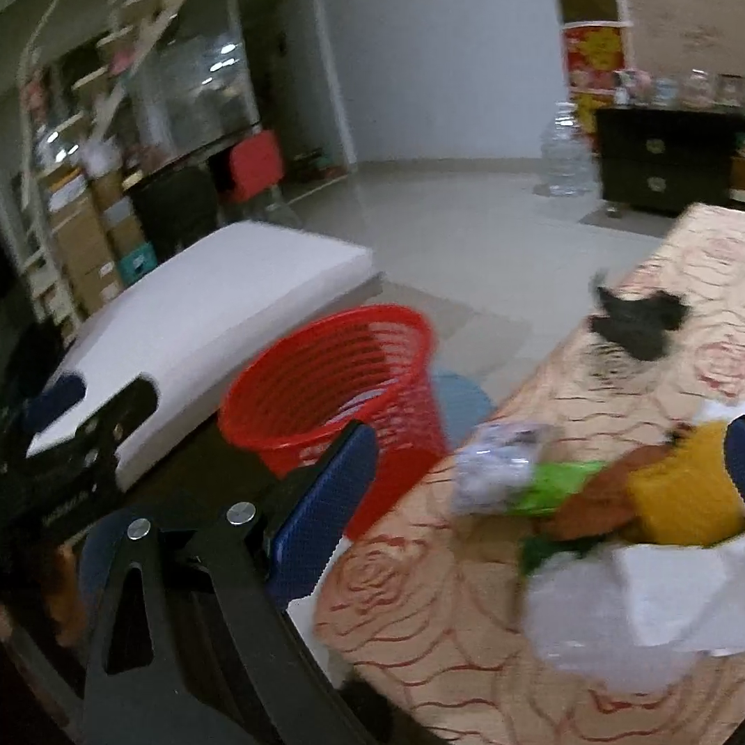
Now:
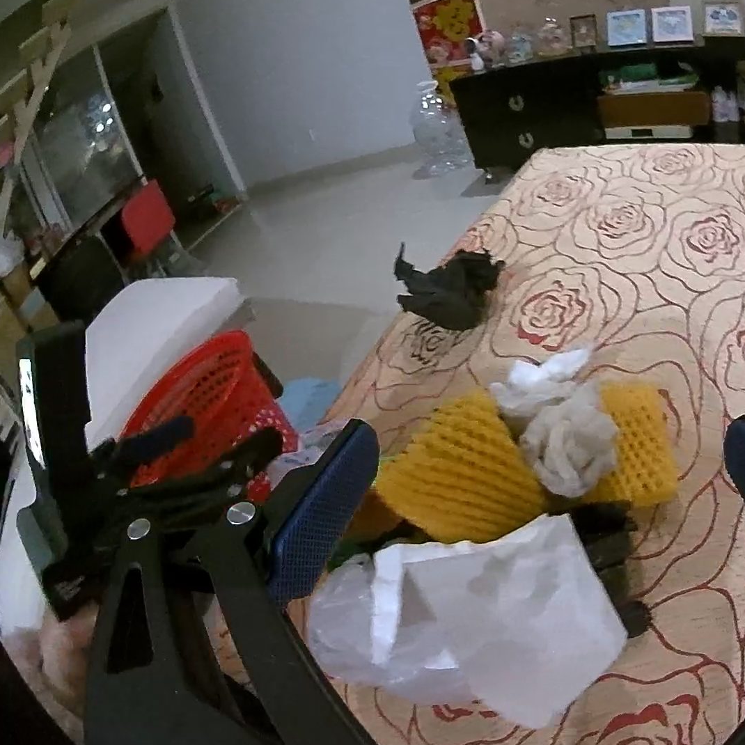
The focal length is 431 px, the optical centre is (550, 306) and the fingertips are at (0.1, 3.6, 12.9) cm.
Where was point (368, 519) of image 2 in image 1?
[567, 520]
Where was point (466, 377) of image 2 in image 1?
[652, 404]
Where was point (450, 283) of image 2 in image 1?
[647, 317]
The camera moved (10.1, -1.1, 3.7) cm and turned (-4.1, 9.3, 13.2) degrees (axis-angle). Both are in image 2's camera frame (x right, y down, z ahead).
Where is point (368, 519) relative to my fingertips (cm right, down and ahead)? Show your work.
In image 1: (567, 520)
Lens distortion: too large to triangulate
Depth ≈ 18.3 cm
Right of the camera ≈ -9.1 cm
Down from the camera ≈ 10.7 cm
Offset = (right, down, depth) - fingertips = (-9.1, 10.7, 18.3) - (0.1, 3.6, 12.9) = (-9.2, 7.1, 5.4) cm
Between the fingers? no
